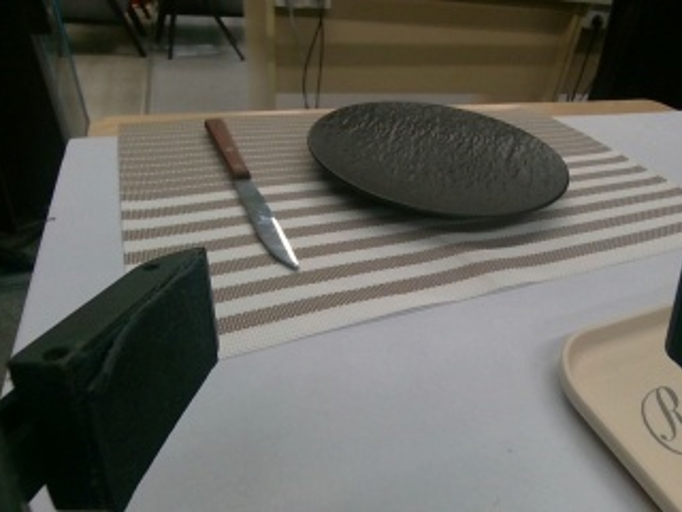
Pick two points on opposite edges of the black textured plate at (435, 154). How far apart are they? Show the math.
Real size ≈ 20.1 cm
Edge pixels: (307, 136), (567, 183)
Size in pixels = √((567 − 307)² + (183 − 136)²) = 264 px
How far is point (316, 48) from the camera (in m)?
1.477
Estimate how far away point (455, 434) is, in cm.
19.1
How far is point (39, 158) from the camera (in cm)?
122.6
